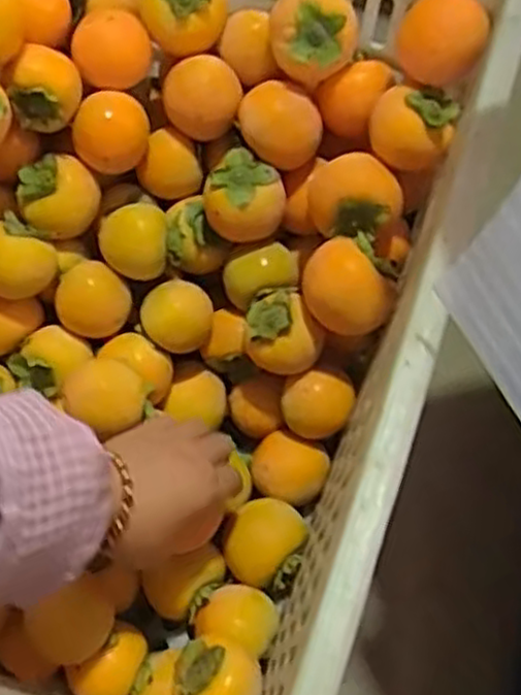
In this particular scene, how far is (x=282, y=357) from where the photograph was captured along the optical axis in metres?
0.546

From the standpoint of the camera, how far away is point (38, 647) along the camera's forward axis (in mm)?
490

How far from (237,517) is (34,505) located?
0.239 metres

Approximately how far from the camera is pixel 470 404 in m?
0.684

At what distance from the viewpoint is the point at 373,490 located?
34.6cm

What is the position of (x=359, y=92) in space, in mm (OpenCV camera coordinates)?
(69, -179, 549)

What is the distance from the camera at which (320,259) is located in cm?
52.4

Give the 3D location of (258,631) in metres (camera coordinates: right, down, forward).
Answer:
(-0.001, 0.195, 0.519)

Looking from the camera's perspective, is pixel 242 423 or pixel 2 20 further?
pixel 242 423

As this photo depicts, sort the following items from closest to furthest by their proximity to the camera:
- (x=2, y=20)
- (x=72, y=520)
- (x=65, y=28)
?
(x=72, y=520), (x=2, y=20), (x=65, y=28)

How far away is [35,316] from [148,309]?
85 mm

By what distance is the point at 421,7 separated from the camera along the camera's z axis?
1.666ft

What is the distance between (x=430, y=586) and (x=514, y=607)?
0.216 feet

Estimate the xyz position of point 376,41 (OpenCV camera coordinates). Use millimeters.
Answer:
(87, -230, 589)

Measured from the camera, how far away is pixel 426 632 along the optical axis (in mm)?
611

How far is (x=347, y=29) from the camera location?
52.0cm

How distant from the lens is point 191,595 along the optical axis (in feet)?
1.736

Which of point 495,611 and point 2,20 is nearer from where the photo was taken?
point 2,20

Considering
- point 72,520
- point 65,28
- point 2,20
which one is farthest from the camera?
point 65,28

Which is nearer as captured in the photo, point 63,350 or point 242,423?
point 63,350

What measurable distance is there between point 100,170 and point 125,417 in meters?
0.185

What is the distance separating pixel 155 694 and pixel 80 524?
0.194 meters

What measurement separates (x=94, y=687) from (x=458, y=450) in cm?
35.9
